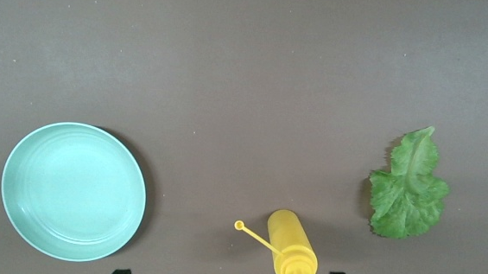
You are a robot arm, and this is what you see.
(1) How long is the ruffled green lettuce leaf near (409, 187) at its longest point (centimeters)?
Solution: About 13.8 cm
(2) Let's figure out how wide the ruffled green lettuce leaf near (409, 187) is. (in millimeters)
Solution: About 96 mm
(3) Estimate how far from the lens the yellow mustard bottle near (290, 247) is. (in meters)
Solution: About 0.363 m
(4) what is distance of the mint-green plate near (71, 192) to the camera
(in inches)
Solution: About 18.9 in
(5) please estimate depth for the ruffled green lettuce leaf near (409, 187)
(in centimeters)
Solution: About 47.7 cm
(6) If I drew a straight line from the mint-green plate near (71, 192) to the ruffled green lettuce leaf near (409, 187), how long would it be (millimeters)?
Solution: About 488 mm
